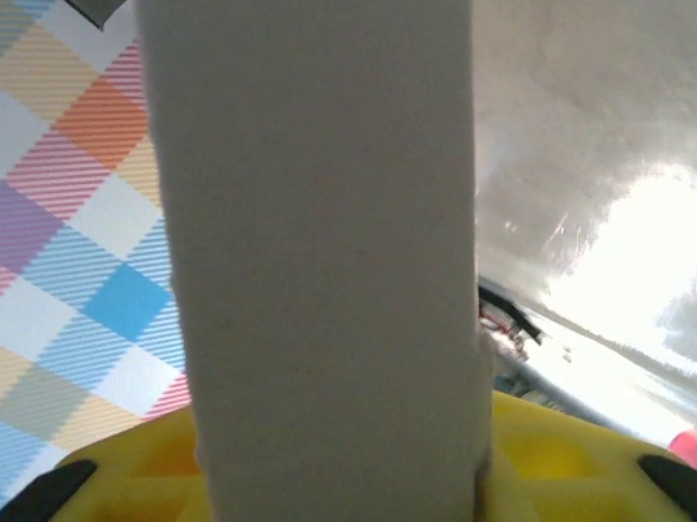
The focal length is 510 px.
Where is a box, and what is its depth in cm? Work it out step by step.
Position in the image: (311, 183)
Opposite edges: (166, 214), (473, 201)
Apparent span = √((473 − 166)² + (214 − 201)²) = 307 px
True span ≈ 3.1 cm
Depth = focal length × true span ÷ apparent span = 510 × 3.1 ÷ 307 = 5.1 cm
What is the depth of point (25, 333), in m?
0.665
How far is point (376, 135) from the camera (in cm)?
5.0
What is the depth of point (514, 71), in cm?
14.4
